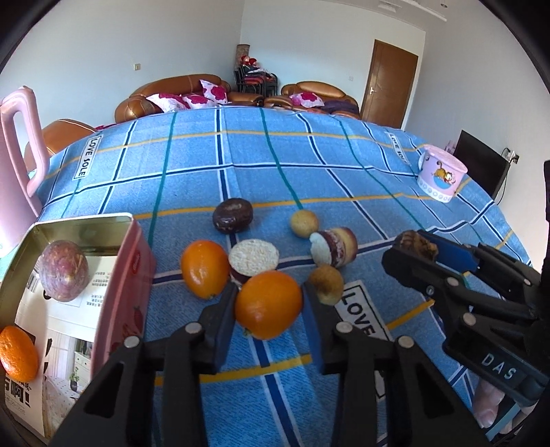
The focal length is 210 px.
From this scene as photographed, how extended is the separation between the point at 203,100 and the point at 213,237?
2547 mm

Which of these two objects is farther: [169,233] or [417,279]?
[169,233]

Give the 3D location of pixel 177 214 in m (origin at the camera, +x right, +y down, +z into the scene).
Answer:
(-0.093, -0.021, 0.198)

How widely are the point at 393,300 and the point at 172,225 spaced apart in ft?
0.696

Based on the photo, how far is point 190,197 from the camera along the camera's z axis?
220 millimetres

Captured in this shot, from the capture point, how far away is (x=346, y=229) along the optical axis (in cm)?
16.3

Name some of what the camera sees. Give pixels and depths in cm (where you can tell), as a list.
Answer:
- open tin [120,275]: 9.9 cm
- cut mangosteen [253,258]: 13.6 cm
- purple passion fruit [64,272]
- dark passion fruit [233,215]: 17.7 cm
- orange [268,304]: 9.9 cm

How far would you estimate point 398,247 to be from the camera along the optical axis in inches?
4.29

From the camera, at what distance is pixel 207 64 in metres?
2.472

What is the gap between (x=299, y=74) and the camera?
121.70 inches

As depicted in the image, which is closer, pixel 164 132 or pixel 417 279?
pixel 417 279

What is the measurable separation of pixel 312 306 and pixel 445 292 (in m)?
0.069

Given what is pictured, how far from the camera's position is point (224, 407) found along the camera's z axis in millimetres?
88

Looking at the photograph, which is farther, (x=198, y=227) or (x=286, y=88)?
(x=286, y=88)

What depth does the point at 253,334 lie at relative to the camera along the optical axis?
0.333 ft

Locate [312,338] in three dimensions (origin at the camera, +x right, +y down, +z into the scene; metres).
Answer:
(0.019, 0.045, 0.083)

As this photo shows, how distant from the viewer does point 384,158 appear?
1.159 ft

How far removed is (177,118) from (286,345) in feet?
1.189
